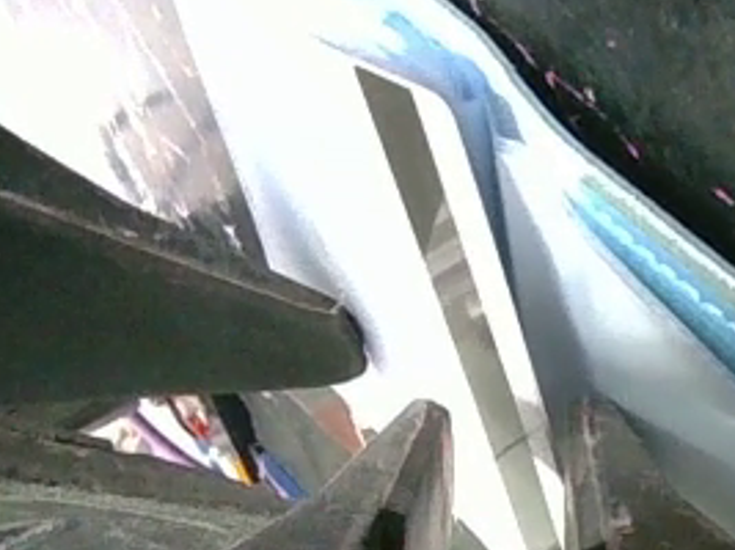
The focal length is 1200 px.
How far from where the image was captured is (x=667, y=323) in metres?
0.114

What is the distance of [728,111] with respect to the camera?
10.1 centimetres

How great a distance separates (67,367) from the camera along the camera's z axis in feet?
0.667

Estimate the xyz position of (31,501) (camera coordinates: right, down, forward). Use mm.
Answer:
(-41, 28, 158)

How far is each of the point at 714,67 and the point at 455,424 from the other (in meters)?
0.083

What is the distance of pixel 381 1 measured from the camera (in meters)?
0.143

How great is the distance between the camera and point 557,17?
0.118 m

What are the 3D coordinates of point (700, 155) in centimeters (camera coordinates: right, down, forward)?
(3.1, -1.1, 10.7)

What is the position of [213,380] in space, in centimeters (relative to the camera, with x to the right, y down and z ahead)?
(-2.4, 1.7, 20.1)

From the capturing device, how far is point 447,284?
14.9 cm

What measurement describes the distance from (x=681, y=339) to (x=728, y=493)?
1.8 centimetres

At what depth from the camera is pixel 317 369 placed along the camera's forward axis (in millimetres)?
195

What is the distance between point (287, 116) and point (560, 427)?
0.059 meters

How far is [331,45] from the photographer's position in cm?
14.5

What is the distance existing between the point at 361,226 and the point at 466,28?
0.041m

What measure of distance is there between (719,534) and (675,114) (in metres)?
0.039

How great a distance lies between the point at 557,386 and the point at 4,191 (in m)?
0.085

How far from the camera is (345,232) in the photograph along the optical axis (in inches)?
6.82
